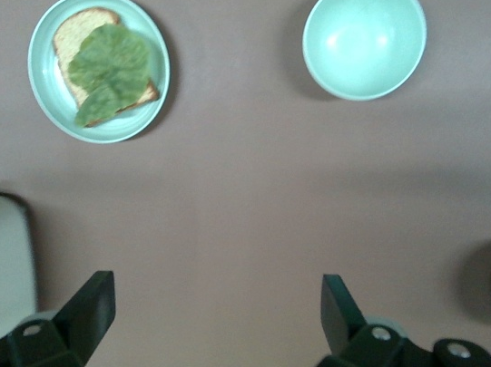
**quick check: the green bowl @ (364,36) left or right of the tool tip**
The answer is right.

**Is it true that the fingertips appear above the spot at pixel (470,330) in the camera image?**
Yes.

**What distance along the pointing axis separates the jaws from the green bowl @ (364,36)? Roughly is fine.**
That'd be 295 millimeters.

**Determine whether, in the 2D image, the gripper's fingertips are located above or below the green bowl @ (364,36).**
The gripper's fingertips appear below the green bowl @ (364,36) in the 2D image.

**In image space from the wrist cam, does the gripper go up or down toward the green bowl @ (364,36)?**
Up, as the camera sees it.

